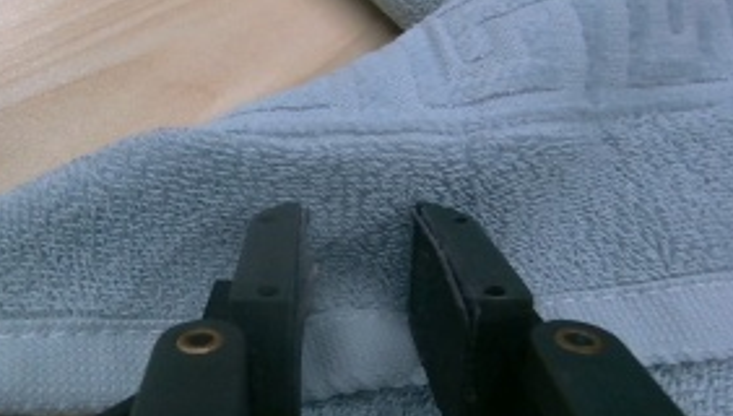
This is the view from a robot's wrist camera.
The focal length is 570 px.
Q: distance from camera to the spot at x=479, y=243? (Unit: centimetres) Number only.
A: 9.0
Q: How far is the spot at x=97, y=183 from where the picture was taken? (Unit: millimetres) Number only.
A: 87
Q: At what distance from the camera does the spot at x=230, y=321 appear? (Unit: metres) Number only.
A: 0.070
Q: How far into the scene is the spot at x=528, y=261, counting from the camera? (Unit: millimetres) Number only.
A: 116
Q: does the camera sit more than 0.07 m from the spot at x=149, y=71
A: yes
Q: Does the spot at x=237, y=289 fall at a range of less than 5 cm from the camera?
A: no
